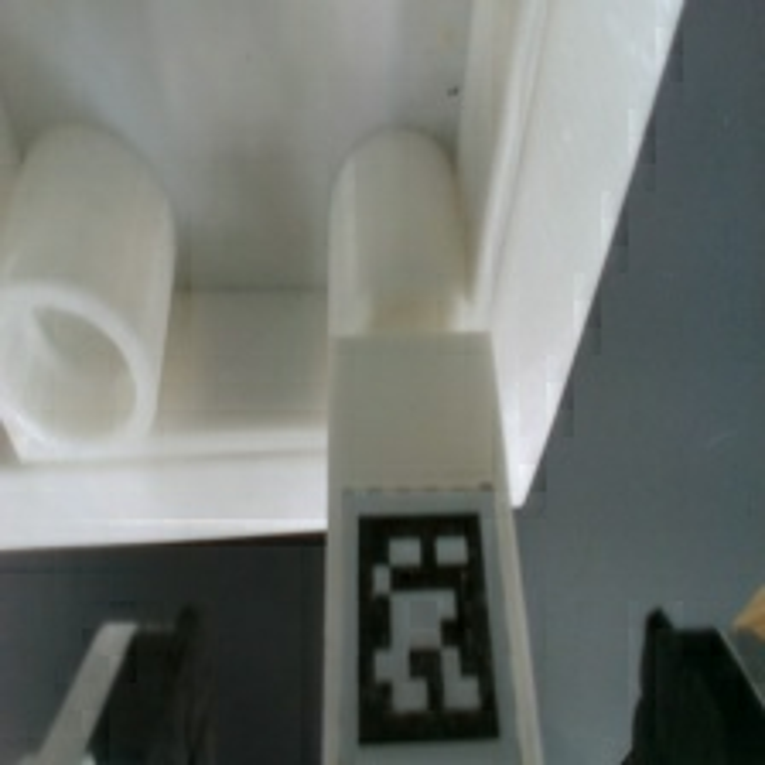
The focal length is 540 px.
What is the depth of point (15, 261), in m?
0.100
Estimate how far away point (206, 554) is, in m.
0.207
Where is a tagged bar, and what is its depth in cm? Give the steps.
Position in the image: (425, 582)
Opposite edges: (329, 549), (513, 549)
Span in pixels = 513 - 329 = 184 px
Real span ≈ 3.0 cm
Depth = focal length * real span / span in pixels = 540 * 3.0 / 184 = 8.8 cm
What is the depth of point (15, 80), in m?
0.108
